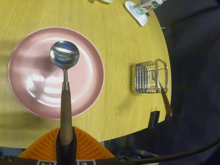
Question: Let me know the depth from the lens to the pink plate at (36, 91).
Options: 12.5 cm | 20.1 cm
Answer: 20.1 cm

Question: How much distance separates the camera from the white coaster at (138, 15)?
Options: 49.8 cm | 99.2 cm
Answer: 49.8 cm

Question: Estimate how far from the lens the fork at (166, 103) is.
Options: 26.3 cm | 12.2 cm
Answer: 26.3 cm

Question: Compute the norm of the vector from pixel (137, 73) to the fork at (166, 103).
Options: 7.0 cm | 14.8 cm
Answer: 14.8 cm

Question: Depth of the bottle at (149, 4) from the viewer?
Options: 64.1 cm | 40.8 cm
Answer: 40.8 cm

